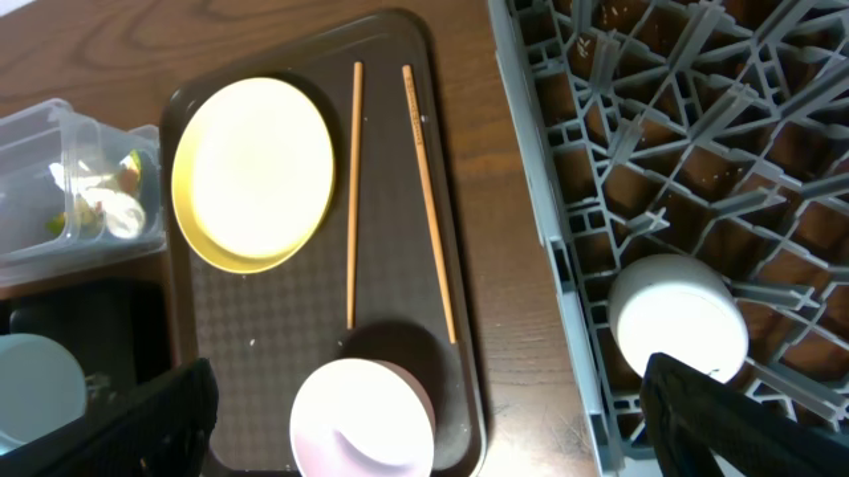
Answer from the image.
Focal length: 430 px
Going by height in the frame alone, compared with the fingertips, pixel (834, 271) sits higher.
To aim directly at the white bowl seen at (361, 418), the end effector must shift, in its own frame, down.
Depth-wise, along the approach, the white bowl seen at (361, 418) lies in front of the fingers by 8 inches.
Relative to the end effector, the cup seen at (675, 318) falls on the right.
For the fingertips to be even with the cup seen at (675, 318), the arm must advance 4 inches.
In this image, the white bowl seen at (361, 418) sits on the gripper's left.
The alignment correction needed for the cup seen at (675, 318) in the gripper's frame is 5 inches to the right and 2 inches down.
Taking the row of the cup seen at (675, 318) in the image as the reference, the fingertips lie below it.
